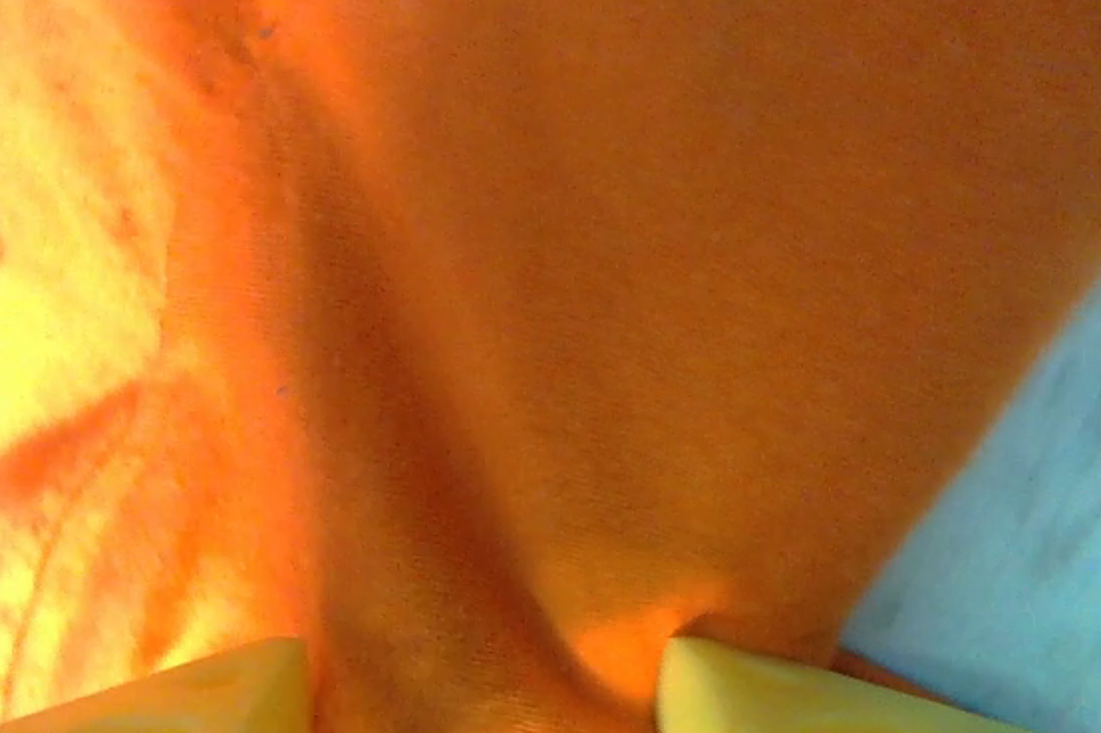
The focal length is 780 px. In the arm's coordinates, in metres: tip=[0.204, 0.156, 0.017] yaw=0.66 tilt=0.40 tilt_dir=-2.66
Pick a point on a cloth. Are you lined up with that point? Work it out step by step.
Cloth: at (483, 300)
Where the gripper would land: (487, 676)
Offset right in the image: about -0.003 m
Offset up in the image: about 0.044 m
Image right, in the arm's axes = (cos(yaw), sin(yaw)) = (cos(0.66), sin(0.66)) = (0.790, 0.613)
Image up, in the arm's axes = (-sin(yaw), cos(yaw)) = (-0.613, 0.790)
Move = offset right * image right + offset up * image up = -0.003 * (0.790, 0.613) + 0.044 * (-0.613, 0.790) = (-0.029, 0.033) m
Target = tip + move = (0.204, 0.156) + (-0.029, 0.033) = (0.175, 0.189) m
Length of the move = sqrt((-0.029)^2 + 0.033^2) = 0.044 m
Lined up (within 0.02 m)? 0.044 >= 0.02, so no
